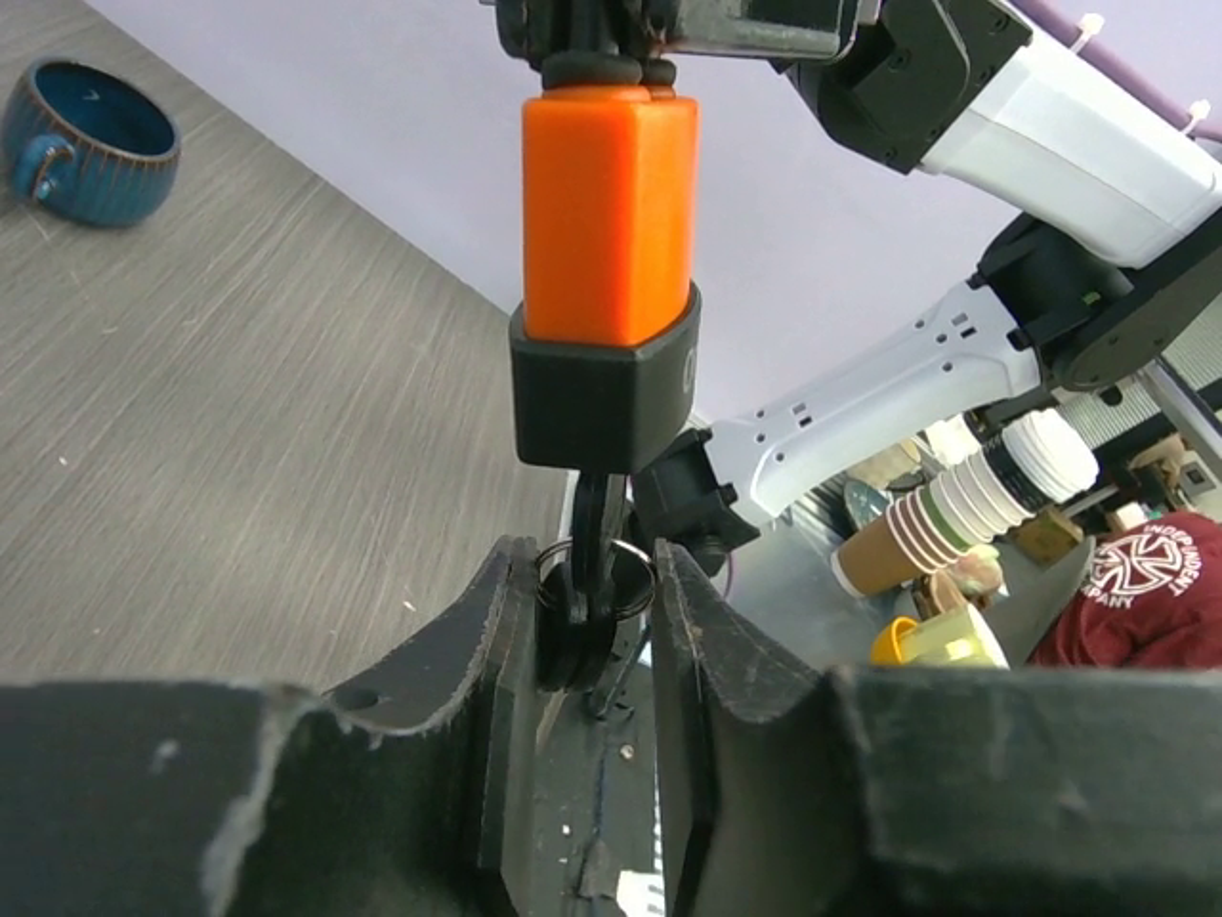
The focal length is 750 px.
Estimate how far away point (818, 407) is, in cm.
46.0
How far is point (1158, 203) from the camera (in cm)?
33.4
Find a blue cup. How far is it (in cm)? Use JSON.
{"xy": [90, 144], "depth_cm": 41.0}
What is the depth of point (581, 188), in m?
0.08
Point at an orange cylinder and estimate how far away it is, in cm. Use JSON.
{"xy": [608, 151], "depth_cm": 7.9}
